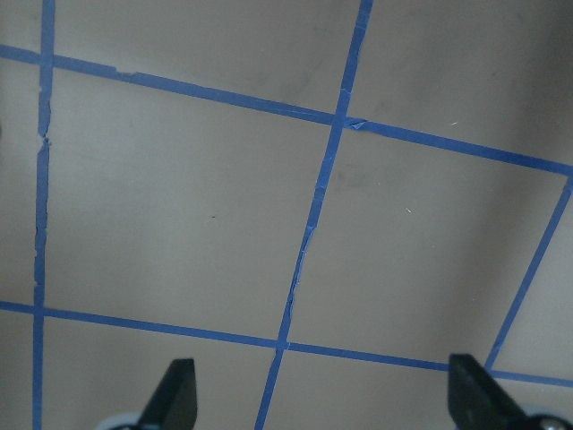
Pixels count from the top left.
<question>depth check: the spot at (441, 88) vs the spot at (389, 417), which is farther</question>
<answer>The spot at (389, 417)</answer>
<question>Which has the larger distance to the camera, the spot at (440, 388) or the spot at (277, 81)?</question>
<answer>The spot at (440, 388)</answer>
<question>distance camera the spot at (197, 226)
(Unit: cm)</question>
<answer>38.6 cm</answer>
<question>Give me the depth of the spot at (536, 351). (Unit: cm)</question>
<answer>46.3 cm</answer>
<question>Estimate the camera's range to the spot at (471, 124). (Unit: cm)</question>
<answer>37.0 cm</answer>
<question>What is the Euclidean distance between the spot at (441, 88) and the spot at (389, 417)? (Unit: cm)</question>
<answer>36.5 cm</answer>
